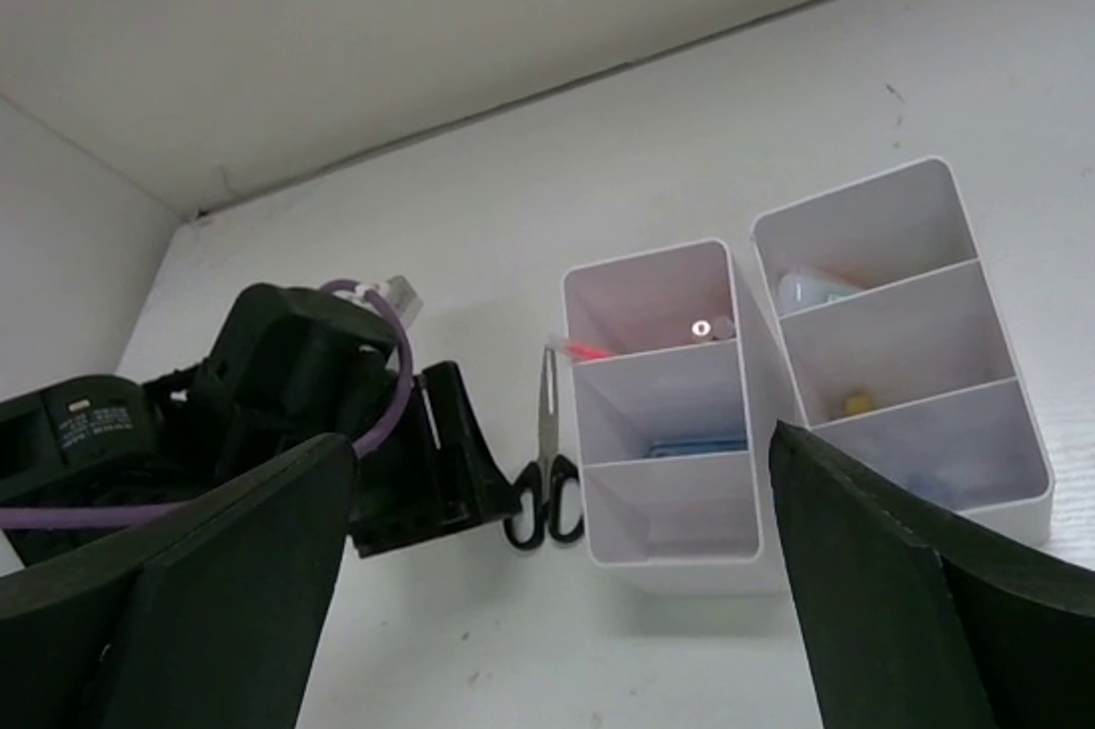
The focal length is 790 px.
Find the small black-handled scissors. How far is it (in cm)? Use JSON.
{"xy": [547, 477], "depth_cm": 53.2}
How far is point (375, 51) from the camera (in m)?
0.746
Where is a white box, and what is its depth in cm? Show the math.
Pixel: (685, 523)
Edges: (671, 250), (702, 593)
Apparent span = √((702 - 671)² + (593 - 250)²) = 344 px
True span ≈ 18.5 cm
Distance from the camera = focal length · true span / apparent span = 790 · 18.5 / 344 = 42.5 cm
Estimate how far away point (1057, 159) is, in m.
0.481
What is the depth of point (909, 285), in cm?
36.1
